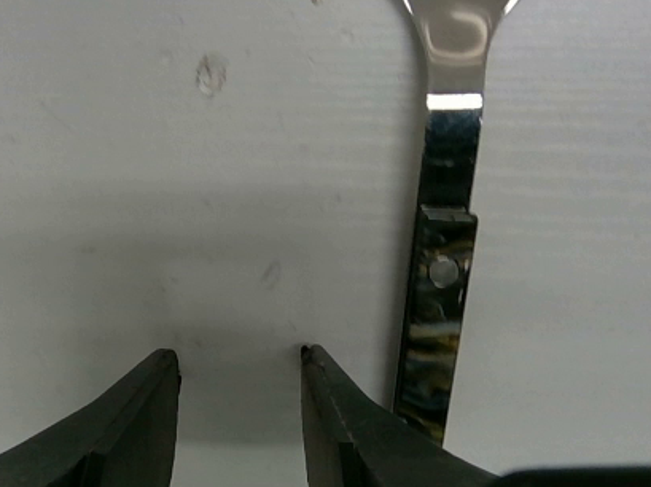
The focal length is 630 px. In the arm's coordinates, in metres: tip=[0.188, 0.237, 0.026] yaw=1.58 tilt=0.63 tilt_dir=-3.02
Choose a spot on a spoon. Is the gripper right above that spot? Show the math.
Spoon: pixel (444, 296)
Going straight down, the gripper lands at: (241, 358)
Error right in the image ~ 0.047 m
Error up in the image ~ 0.017 m
Image right, in the arm's axes = (cos(yaw), sin(yaw)) = (cos(1.58), sin(1.58)) = (-0.009, 1.000)
Image up, in the arm's axes = (-sin(yaw), cos(yaw)) = (-1.000, -0.009)
Move = error right * image right + error up * image up = 0.047 * (-0.009, 1.000) + 0.017 * (-1.000, -0.009) = (-0.017, 0.047) m
Goal = tip + move = (0.188, 0.237) + (-0.017, 0.047) = (0.171, 0.284) m
Length of the move = sqrt((-0.017)**2 + 0.047**2) = 0.050 m
Lined up (within 0.02 m)? 0.050 >= 0.02, so no
